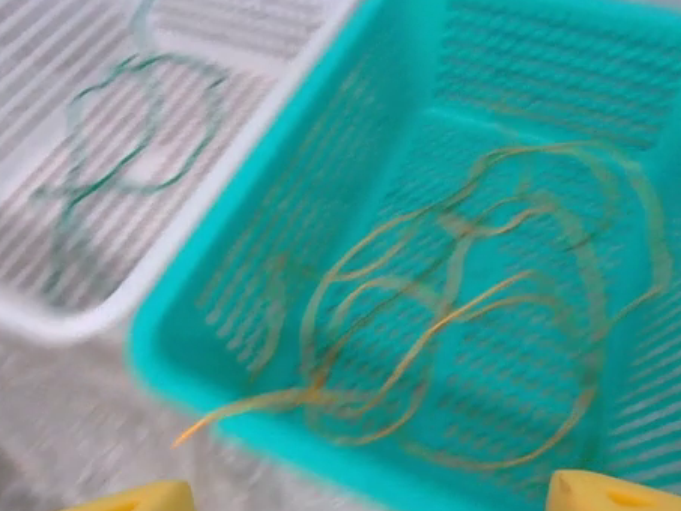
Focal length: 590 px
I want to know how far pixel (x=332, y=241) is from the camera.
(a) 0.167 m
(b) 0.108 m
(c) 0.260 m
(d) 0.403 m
d
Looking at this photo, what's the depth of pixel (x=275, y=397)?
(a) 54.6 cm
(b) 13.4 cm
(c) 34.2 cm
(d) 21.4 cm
c
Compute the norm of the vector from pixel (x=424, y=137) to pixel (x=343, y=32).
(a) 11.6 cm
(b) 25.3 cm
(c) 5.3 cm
a
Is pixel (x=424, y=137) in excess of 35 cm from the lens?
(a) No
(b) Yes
b
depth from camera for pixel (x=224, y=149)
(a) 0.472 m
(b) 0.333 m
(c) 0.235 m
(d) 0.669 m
a
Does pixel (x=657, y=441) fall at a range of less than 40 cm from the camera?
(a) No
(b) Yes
b
